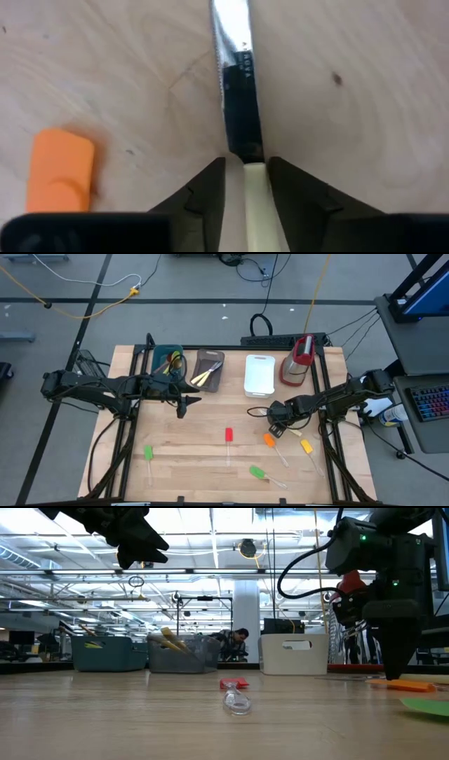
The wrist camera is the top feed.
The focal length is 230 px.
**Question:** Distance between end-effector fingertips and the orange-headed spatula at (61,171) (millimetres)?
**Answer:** 94 mm

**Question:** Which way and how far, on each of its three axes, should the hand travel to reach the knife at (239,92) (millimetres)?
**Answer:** Left by 5 mm, up by 35 mm and forward by 1 mm

